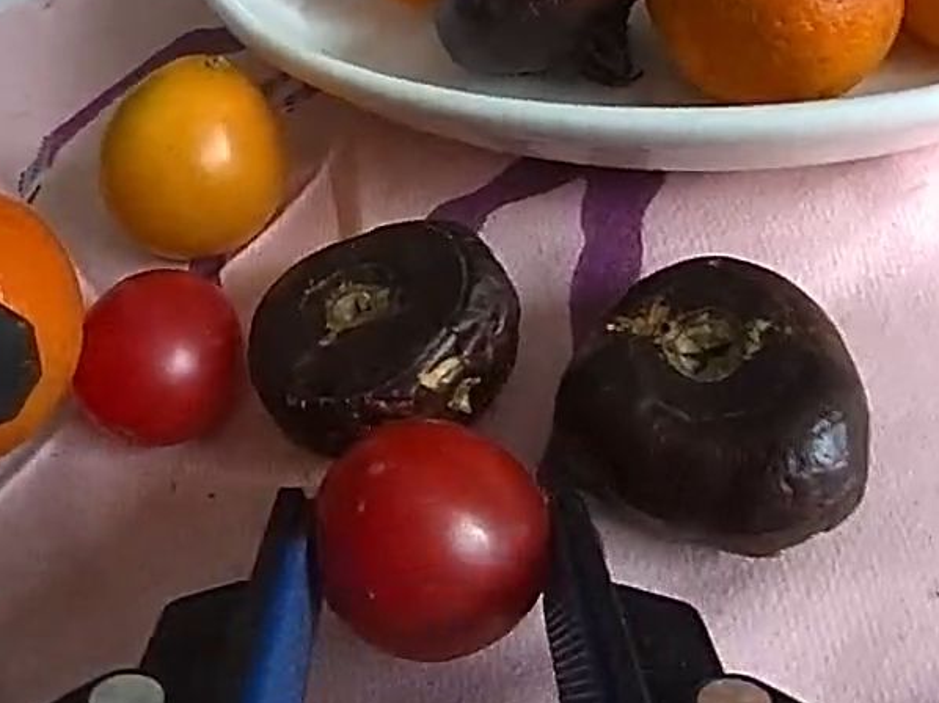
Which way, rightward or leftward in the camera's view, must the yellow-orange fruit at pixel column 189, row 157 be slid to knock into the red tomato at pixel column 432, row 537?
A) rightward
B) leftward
A
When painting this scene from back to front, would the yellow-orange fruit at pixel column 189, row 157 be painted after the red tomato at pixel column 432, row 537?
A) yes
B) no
B
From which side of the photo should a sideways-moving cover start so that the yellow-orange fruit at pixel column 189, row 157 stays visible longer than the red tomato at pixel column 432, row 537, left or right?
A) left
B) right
B
